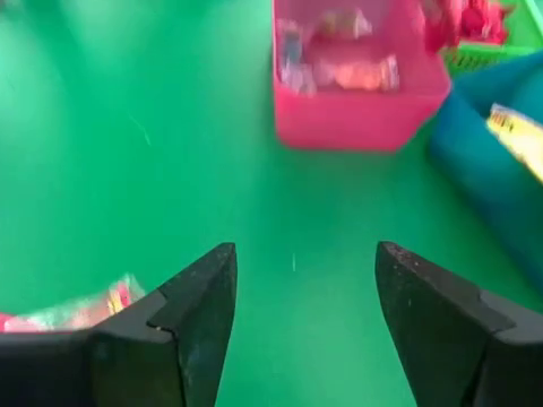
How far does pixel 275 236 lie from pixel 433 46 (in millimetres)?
198

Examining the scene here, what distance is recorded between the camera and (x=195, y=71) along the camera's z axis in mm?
355

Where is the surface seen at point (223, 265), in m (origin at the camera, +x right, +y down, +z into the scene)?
(-0.012, 0.015, 0.089)

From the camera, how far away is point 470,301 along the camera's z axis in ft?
0.226

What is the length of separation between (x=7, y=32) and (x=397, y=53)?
0.391m

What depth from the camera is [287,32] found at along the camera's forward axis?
37.5 centimetres

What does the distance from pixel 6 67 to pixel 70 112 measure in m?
0.095

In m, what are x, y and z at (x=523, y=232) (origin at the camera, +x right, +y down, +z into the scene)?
(0.164, 0.019, 0.238)

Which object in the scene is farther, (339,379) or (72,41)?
(72,41)

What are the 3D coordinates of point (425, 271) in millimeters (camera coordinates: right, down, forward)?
(35, 15, 83)

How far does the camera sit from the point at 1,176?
0.918ft

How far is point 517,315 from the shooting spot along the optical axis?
0.063 m

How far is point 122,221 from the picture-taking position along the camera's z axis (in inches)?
10.45

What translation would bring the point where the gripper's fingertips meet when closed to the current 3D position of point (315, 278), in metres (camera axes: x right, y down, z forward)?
(0.019, 0.033, 0.142)

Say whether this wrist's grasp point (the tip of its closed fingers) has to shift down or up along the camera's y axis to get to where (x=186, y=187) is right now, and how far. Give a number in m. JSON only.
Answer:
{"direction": "up", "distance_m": 0.031}

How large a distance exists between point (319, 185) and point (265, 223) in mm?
55

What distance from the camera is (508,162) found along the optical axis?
0.227 m

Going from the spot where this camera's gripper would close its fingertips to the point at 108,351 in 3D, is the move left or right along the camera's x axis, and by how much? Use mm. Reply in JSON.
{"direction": "left", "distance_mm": 28}

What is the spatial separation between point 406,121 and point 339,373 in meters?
0.182

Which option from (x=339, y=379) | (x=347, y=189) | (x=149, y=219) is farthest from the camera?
(x=347, y=189)

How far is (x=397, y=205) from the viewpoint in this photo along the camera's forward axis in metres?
0.286

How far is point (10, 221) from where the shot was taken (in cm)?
26.0

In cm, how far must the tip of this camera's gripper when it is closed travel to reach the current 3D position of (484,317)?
5.3

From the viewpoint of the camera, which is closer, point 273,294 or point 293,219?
point 273,294

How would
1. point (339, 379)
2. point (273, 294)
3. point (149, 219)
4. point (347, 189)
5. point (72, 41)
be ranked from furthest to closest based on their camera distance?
point (72, 41)
point (347, 189)
point (149, 219)
point (273, 294)
point (339, 379)

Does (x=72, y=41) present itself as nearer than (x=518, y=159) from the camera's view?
No

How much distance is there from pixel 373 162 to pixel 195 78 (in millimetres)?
184
